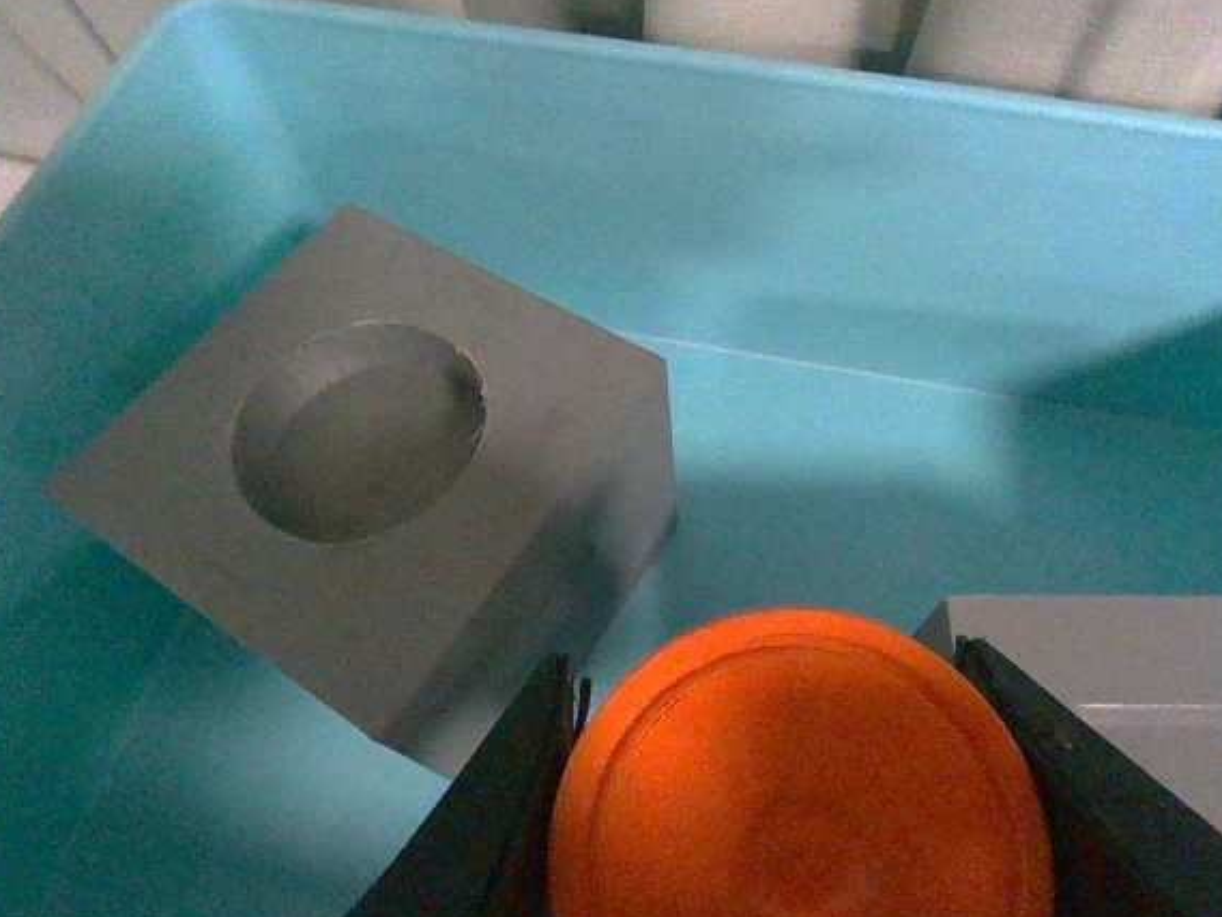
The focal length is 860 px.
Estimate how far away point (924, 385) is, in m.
0.272
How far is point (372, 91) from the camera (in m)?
0.222
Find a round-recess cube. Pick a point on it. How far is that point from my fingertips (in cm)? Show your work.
Where the fingertips would meet: pixel (727, 666), depth ≈ 10.0 cm
Round-recess cube: pixel (383, 475), depth ≈ 17.6 cm
Ahead = object depth - fingertip depth = 17.6 - 10.0 = 7.6 cm
Right of the fingertips ≈ -6.5 cm
Down from the fingertips ≈ -2.2 cm
Total distance = √(ahead² + right² + down²) = √(7.6² + (-6.5)² + (-2.2)²) = 10.2 cm
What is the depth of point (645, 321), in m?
0.277
